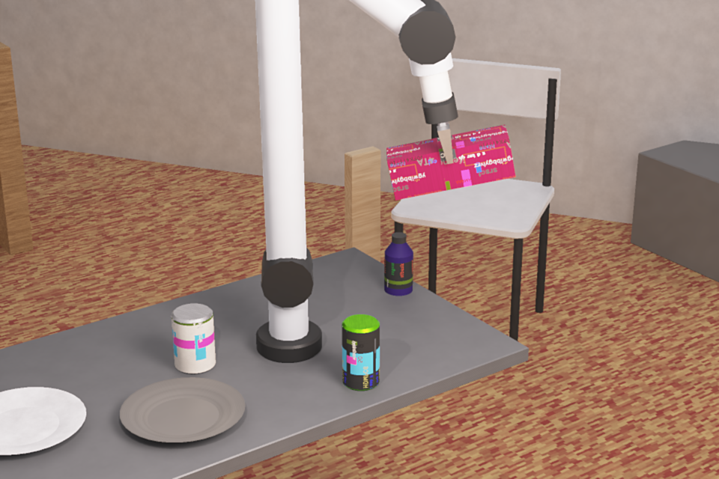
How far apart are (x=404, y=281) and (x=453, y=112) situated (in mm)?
503

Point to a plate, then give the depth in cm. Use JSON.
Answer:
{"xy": [182, 409], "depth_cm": 219.6}

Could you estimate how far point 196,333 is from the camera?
227.9 centimetres

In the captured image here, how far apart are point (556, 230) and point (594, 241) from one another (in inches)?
6.62

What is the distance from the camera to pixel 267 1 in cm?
210.8

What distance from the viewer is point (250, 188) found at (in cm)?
542.1

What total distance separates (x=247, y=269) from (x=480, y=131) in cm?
251.3

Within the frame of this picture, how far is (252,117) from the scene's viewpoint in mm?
5469

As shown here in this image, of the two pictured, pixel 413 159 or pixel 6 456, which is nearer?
pixel 6 456

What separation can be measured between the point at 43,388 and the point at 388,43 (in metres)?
3.140

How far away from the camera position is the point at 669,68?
4.778 metres

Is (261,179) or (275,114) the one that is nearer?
(275,114)

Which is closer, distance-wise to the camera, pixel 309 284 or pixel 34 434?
pixel 34 434

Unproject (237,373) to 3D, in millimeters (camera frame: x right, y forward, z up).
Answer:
(-220, 2319, -241)

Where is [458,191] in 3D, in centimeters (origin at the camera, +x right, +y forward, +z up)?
(32.0, 413.8, 15.6)

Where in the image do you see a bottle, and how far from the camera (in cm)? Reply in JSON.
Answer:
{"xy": [398, 266], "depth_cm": 257.9}

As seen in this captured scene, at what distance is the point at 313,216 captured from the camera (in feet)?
16.866

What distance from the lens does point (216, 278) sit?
15.136ft

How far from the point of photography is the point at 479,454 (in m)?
3.566
